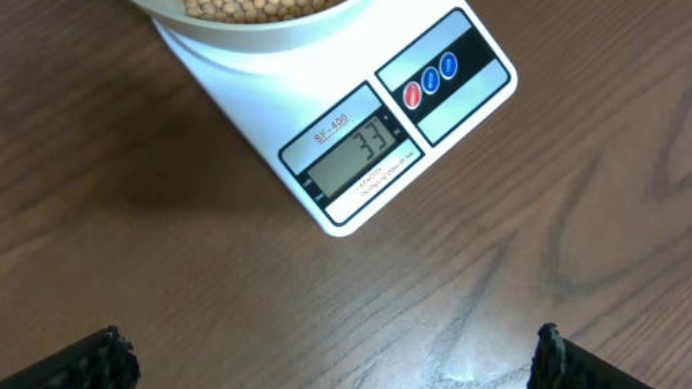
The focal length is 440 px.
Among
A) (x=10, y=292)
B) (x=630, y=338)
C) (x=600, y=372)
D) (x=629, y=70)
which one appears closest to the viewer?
(x=600, y=372)

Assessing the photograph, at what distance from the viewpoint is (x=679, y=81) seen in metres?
0.296

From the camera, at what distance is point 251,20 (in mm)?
226

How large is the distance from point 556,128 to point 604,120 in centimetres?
3.4

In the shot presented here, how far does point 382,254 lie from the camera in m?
0.265

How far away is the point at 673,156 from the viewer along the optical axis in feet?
0.951

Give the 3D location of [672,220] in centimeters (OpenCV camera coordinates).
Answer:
(21.1, 1.7, 28.5)

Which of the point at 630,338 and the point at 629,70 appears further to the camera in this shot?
the point at 629,70

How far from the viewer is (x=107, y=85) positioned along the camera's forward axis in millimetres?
262

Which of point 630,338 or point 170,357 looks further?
point 630,338

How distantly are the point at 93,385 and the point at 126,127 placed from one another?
0.687 ft

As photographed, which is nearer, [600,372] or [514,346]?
[600,372]

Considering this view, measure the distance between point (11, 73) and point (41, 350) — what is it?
164 mm

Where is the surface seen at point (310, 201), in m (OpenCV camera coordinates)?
(-0.020, 0.004, 0.247)

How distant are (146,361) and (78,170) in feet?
0.387

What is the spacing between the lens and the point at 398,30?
25.9 cm

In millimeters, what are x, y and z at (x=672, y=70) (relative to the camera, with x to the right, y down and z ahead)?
(218, -83, 297)

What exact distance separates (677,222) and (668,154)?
4.4 centimetres

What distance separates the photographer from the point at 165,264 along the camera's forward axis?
253mm

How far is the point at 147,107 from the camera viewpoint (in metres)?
0.262

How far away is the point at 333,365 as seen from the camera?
0.835 feet

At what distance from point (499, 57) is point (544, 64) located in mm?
41

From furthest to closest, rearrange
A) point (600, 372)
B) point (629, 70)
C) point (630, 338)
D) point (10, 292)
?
point (629, 70) > point (630, 338) > point (10, 292) > point (600, 372)
